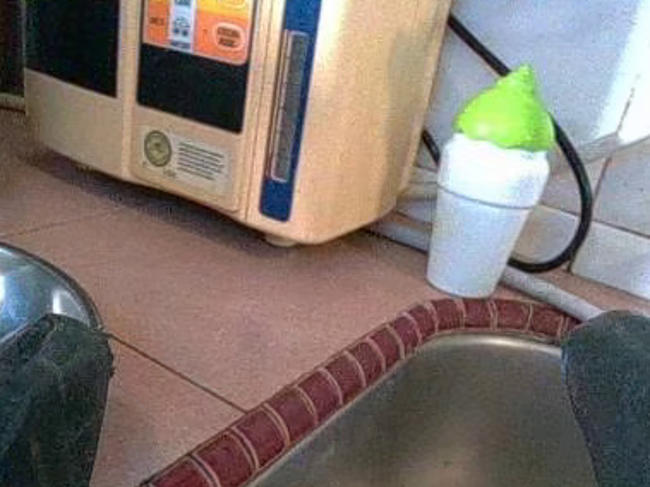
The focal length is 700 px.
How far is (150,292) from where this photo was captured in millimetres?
310

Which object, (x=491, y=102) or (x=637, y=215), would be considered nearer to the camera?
(x=491, y=102)

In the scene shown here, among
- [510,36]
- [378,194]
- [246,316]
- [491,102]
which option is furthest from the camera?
[510,36]

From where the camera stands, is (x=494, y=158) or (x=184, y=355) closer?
(x=184, y=355)

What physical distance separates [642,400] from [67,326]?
0.236ft

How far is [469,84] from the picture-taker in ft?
1.442

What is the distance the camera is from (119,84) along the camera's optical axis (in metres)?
0.369

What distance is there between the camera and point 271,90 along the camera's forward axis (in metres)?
0.326

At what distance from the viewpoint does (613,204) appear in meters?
0.416

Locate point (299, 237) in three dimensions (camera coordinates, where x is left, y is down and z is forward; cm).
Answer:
(1.3, -0.3, 34.0)

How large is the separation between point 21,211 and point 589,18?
0.335 meters

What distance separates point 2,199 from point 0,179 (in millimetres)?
33

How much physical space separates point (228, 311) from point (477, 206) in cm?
13.4

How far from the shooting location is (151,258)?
34.2 cm

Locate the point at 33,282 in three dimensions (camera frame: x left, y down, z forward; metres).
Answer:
(0.103, 0.014, 0.237)

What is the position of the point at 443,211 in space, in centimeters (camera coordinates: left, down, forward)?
(-6.0, -1.6, 35.8)

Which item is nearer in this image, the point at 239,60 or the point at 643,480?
the point at 643,480

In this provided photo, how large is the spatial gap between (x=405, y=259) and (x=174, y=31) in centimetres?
17.6

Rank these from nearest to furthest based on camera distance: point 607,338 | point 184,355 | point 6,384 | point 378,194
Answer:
point 6,384 < point 607,338 < point 184,355 < point 378,194

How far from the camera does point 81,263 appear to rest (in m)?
0.324

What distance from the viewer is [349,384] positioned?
0.918ft

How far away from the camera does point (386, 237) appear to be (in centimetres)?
42.9

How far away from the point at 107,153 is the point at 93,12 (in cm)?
7.4
